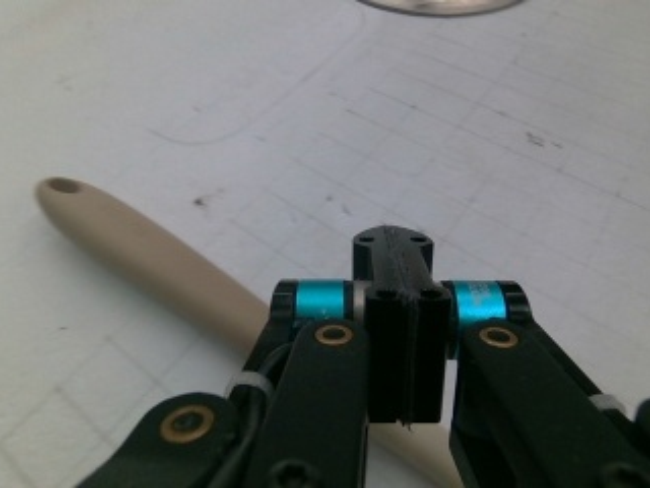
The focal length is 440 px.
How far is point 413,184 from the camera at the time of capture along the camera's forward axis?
17.9cm

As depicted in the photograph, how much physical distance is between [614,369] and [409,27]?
0.657 ft

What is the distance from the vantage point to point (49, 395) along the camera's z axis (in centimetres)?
14.0

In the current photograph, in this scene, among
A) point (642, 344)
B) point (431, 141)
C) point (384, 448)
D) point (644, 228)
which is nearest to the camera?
point (384, 448)

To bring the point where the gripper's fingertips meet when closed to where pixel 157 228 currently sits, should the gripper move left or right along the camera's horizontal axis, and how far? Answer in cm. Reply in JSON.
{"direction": "left", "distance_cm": 7.6}

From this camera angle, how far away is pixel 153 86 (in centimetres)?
22.5

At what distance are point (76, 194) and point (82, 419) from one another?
0.082 meters

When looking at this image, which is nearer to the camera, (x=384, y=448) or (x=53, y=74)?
(x=384, y=448)

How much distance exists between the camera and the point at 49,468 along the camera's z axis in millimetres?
128

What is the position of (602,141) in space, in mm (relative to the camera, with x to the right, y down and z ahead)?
(122, -45, 187)

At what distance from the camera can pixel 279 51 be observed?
237mm

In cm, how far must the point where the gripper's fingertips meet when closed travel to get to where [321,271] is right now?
4.9

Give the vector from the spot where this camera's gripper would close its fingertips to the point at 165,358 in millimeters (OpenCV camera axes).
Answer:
(-66, 29, 31)

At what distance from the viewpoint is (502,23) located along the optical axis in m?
0.243

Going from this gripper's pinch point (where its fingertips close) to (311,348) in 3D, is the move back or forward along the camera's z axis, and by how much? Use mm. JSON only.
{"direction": "back", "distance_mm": 50}

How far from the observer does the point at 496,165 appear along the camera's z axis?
18.3cm

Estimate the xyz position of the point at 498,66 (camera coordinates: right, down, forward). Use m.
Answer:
(0.089, -0.091, 0.221)

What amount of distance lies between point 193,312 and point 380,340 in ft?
0.278

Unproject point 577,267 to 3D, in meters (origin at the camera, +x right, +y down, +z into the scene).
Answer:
(0.091, 0.008, 0.153)

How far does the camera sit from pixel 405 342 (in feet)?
0.238

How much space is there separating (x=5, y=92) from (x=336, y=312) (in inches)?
9.43

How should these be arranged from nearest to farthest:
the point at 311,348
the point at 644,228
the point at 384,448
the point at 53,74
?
the point at 311,348 < the point at 384,448 < the point at 644,228 < the point at 53,74

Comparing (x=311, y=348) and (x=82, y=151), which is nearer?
(x=311, y=348)

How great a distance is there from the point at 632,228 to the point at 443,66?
0.120m

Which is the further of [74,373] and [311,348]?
[74,373]

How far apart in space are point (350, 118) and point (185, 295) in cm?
11.2

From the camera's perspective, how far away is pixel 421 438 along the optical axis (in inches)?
4.32
